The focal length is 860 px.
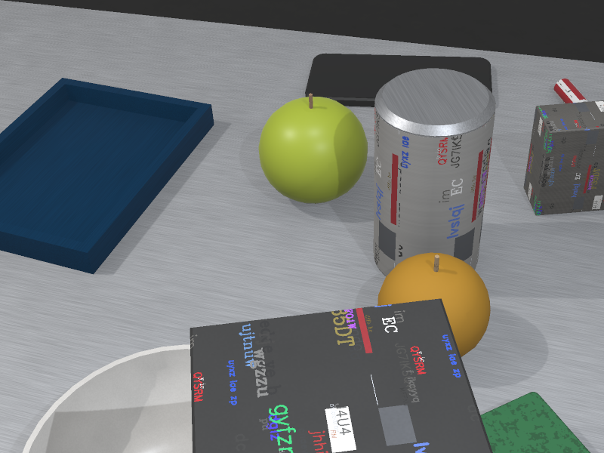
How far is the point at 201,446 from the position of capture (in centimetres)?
21.0

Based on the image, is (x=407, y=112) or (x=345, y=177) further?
(x=345, y=177)

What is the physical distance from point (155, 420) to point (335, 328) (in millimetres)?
241

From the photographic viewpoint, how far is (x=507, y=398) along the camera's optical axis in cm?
46.7

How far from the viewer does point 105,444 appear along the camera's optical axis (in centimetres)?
43.8

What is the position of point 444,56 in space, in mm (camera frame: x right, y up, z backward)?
(123, 147, -744)

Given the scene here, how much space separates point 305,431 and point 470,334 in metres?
0.261

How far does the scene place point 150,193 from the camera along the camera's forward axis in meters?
0.606

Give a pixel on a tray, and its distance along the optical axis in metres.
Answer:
[89,168], 0.639 metres

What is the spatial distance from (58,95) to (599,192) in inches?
16.58

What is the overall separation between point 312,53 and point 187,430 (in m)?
0.407

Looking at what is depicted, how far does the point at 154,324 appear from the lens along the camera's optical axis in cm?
52.1

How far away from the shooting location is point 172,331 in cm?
51.6

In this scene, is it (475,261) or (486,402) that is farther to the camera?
(475,261)

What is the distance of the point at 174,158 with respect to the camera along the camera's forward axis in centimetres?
62.8

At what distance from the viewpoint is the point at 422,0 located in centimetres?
242.1

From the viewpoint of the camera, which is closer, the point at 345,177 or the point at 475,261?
the point at 475,261

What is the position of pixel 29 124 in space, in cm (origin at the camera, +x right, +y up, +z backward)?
(-21.1, 7.9, -67.0)

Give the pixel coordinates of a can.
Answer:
(430, 165)
